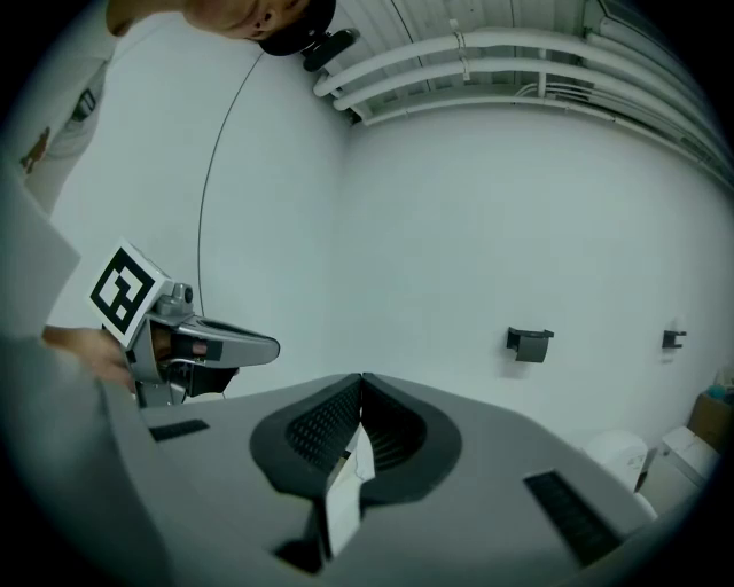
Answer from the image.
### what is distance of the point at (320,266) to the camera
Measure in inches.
42.6 in.

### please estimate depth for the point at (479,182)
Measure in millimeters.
738 mm.

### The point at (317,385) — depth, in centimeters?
8.6 cm.

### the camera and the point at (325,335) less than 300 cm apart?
Yes.

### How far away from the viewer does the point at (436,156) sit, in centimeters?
85.8 cm.

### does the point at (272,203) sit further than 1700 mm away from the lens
No.

